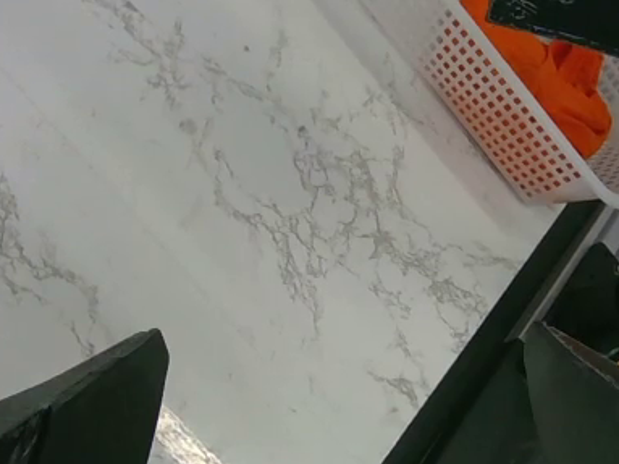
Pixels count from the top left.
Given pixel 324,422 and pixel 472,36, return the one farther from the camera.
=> Pixel 472,36.
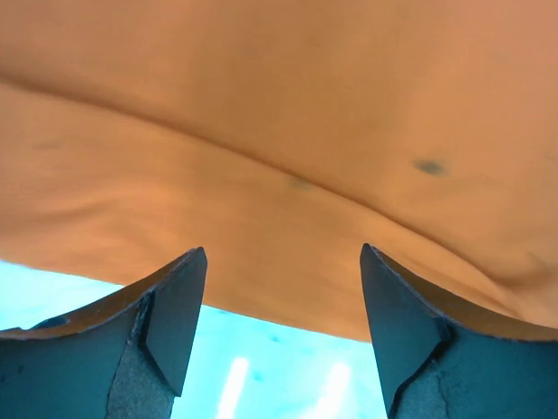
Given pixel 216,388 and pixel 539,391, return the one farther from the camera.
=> Pixel 216,388.
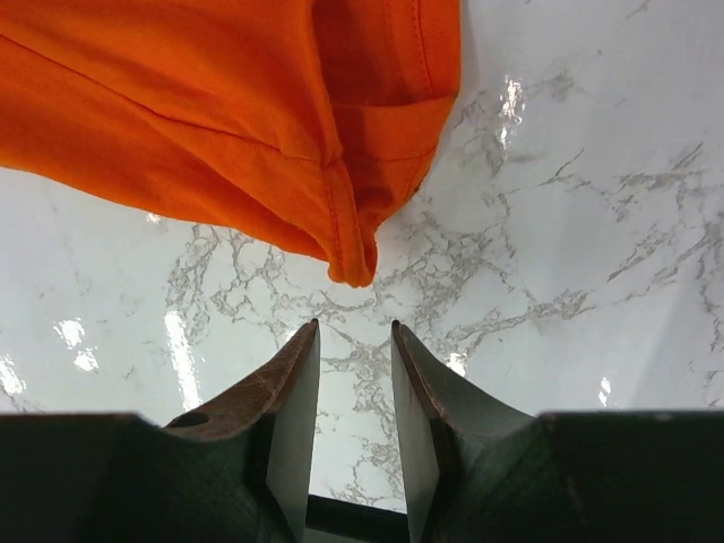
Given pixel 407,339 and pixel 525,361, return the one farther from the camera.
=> Pixel 525,361.
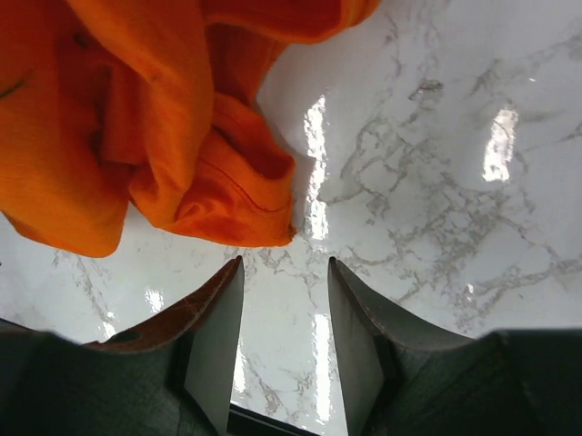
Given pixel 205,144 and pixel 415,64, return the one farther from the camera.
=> Pixel 205,144.
